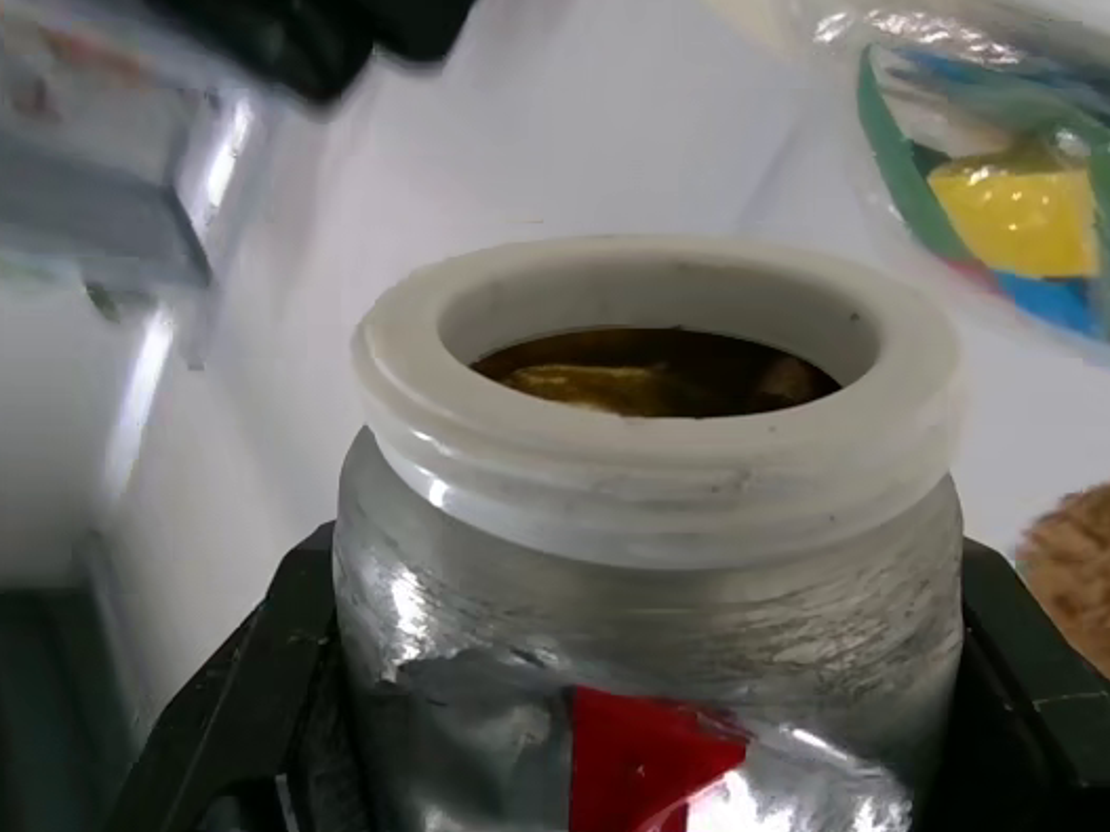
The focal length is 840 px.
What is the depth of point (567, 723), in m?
0.057
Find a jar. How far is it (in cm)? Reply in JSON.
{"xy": [653, 649], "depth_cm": 5.6}
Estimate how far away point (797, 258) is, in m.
0.067
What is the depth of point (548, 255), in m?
0.069
